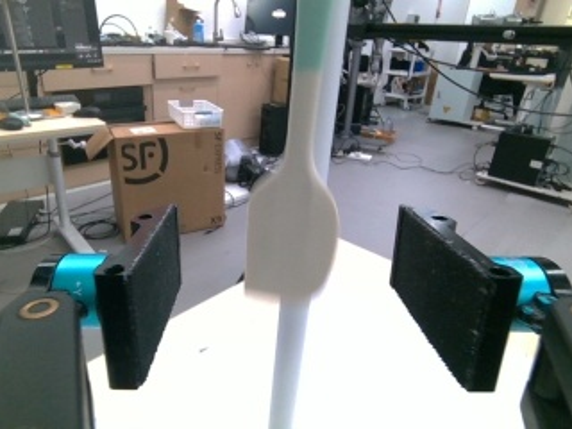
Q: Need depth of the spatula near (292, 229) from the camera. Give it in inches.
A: The spatula near (292, 229) sits about 6.6 inches away.
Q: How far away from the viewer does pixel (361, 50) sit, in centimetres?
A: Close to 354.9 centimetres.
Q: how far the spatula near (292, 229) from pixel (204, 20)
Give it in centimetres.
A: Roughly 335.7 centimetres in a straight line.
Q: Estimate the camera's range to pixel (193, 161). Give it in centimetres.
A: 180.1 centimetres or so.
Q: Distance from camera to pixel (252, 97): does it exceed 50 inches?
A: yes
